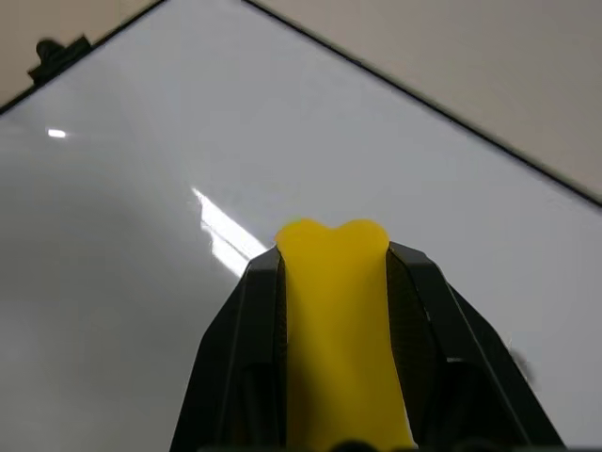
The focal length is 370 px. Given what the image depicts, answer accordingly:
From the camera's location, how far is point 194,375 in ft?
0.203

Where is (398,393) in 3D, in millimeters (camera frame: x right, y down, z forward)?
(22, 37, 80)

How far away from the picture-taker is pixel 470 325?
6.6cm

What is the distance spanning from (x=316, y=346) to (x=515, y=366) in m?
0.040

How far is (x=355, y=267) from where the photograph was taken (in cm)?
9.2

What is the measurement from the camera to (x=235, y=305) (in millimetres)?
72

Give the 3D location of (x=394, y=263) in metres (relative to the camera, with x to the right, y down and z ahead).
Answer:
(0.023, 0.009, 0.087)

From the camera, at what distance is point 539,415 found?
56mm

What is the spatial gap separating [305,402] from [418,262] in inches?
1.54

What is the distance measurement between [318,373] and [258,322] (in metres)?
0.026

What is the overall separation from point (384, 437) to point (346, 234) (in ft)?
0.153

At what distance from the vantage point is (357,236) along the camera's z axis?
3.81 inches

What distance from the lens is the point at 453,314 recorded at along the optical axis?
6.7 centimetres

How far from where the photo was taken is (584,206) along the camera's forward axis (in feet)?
0.435

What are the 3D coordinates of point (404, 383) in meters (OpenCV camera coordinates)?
(0.023, 0.033, 0.076)

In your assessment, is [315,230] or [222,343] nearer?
[222,343]

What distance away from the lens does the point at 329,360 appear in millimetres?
84

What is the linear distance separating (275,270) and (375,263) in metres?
0.027

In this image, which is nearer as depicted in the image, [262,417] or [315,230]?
[262,417]

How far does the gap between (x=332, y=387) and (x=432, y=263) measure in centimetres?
3.5
